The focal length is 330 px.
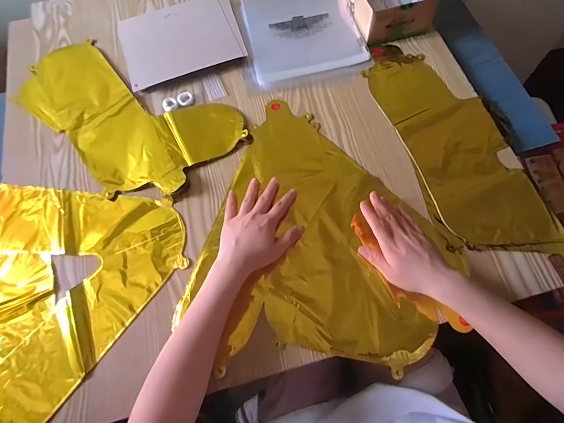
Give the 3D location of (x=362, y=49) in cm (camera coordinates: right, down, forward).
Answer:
(14.7, -29.5, 60.5)

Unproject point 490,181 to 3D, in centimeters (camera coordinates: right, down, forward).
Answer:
(32.2, -4.7, 50.0)

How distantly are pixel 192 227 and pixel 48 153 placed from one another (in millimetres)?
288

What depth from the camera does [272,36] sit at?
2.091 feet

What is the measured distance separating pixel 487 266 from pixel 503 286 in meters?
0.032

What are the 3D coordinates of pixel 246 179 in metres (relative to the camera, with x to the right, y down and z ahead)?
(-0.054, -0.050, 0.534)

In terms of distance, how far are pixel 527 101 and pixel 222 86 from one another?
0.543 meters

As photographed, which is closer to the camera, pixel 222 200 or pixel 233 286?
pixel 233 286

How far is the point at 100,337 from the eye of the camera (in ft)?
1.508

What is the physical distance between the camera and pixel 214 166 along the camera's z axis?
54.6 cm

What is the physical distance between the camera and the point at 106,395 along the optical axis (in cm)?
43.5

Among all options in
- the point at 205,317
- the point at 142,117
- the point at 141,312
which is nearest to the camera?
the point at 205,317

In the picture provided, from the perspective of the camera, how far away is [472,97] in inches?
21.70

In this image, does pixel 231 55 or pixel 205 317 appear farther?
pixel 231 55

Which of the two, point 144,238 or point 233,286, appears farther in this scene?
point 144,238

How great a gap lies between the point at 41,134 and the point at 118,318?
0.357 m

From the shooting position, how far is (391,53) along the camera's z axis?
1.988 ft

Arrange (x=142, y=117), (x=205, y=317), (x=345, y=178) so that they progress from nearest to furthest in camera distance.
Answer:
(x=205, y=317) → (x=345, y=178) → (x=142, y=117)

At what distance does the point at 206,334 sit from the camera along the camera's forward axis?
40.6cm

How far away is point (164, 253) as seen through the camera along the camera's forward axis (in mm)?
497

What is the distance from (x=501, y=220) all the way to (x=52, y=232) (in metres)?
0.667

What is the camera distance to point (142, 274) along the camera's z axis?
48.8cm

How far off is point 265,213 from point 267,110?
207 millimetres
